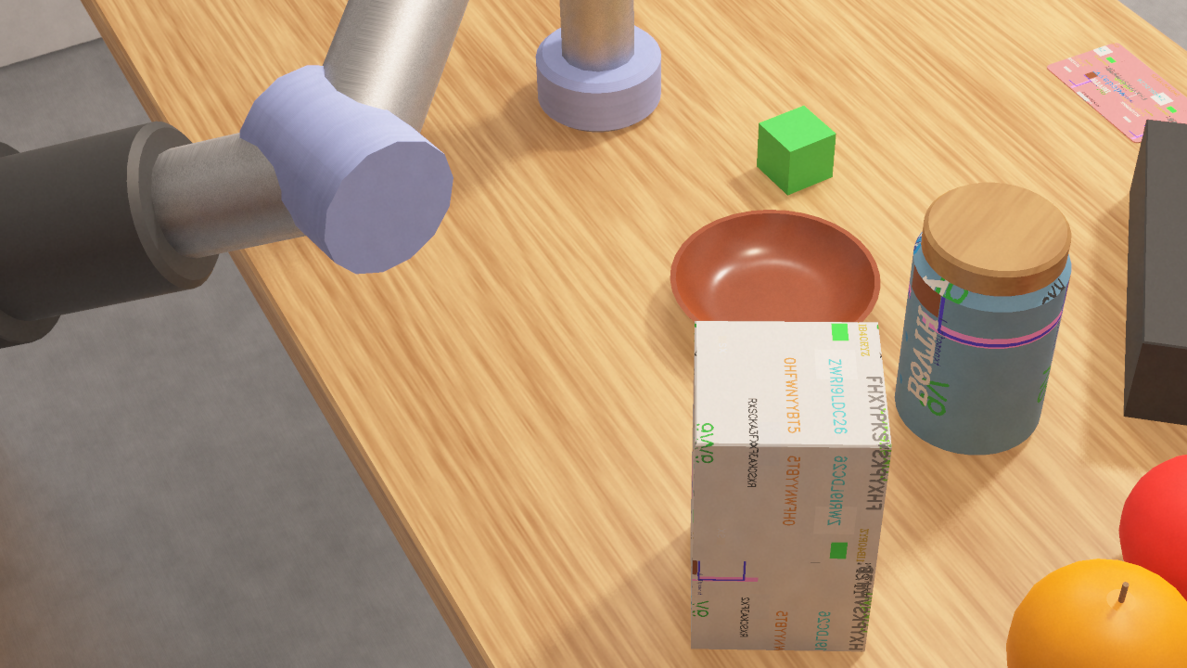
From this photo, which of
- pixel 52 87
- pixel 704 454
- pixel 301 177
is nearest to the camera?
pixel 301 177

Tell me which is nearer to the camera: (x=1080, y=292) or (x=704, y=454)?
(x=704, y=454)

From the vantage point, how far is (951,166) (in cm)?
102.2

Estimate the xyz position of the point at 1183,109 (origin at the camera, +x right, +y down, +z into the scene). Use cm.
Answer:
(34.6, -13.1, 105.3)

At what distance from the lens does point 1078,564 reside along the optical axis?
734mm

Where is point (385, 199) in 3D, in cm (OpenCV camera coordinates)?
(-7.5, -4.9, 65.1)

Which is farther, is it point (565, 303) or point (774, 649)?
point (565, 303)

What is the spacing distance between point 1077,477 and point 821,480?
0.203m

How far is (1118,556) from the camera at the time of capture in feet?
2.678

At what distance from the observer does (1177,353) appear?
84.3 cm

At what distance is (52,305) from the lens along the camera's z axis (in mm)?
697

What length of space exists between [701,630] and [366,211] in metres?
0.249

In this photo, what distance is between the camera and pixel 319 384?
2.994ft

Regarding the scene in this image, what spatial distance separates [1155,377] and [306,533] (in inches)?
53.90

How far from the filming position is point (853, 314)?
91.8 centimetres

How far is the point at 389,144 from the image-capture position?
63.8 cm

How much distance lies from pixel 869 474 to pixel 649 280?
0.281 m
